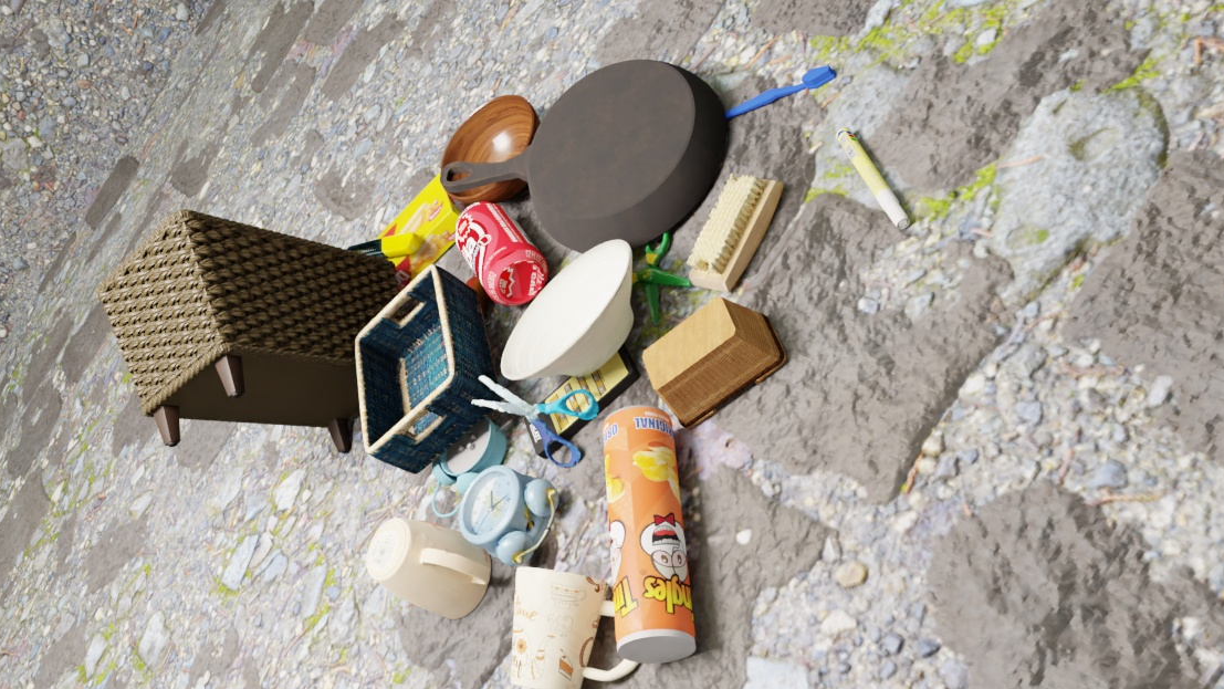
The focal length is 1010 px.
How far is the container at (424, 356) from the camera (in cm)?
110.3
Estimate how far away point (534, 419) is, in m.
0.990
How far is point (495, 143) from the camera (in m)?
1.216
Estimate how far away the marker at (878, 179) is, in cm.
87.3
